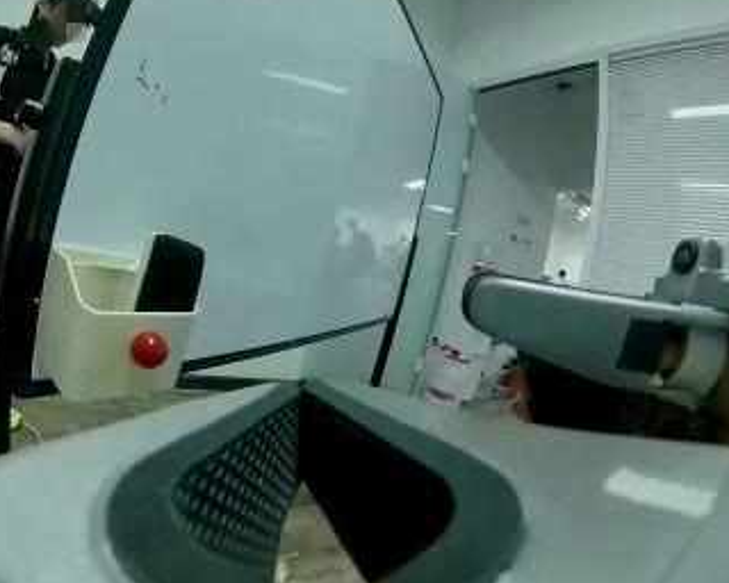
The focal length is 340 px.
Estimate the distance from the camera to pixel (80,422).
1.191m, roughly.

Tell me: pixel (69,274) or pixel (304,64), which is nearer the camera?
Pixel (69,274) is closest.

Is it more than 0.7m from the camera to pixel (392,178)? Return a boolean.
True

If I'm looking through this camera, how far away is pixel (408,137)?
1.004m from the camera.

